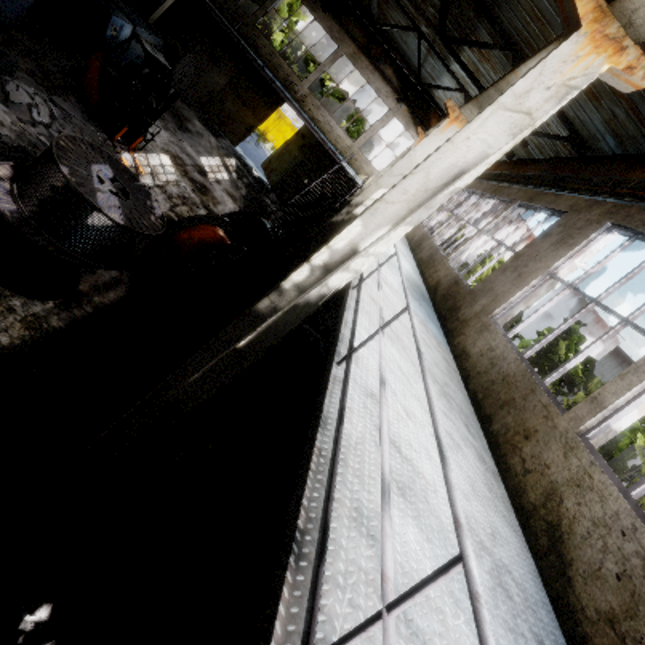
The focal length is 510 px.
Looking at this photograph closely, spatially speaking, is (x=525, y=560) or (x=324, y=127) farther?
(x=324, y=127)

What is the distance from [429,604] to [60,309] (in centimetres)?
756

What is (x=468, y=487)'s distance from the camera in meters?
4.36

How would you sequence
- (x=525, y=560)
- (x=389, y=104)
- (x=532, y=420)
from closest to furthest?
(x=525, y=560) → (x=532, y=420) → (x=389, y=104)

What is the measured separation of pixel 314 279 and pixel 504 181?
44.7 feet

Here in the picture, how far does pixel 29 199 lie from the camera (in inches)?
296

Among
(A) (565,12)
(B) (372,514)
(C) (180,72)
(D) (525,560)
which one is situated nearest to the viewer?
(B) (372,514)

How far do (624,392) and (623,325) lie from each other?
1.39 m

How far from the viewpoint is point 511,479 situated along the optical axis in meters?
5.43

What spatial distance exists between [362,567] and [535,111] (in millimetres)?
4347

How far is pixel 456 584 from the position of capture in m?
2.94

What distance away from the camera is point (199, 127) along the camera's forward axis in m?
23.5

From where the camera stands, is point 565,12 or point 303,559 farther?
point 565,12

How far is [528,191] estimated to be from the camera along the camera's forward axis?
13779 mm

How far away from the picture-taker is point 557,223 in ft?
33.3

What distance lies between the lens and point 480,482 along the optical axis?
15.7 feet

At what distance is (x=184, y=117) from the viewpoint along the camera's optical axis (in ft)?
74.0

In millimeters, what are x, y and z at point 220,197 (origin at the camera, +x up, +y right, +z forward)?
(4749, -3726, 18925)

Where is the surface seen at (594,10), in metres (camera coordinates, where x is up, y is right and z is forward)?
(2.97, 2.60, 4.33)

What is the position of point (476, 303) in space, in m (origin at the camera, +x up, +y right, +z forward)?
(0.43, 3.11, 10.06)

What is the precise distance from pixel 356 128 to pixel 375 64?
2340 centimetres

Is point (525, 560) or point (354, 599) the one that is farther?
point (525, 560)

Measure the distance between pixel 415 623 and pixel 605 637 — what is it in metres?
2.10
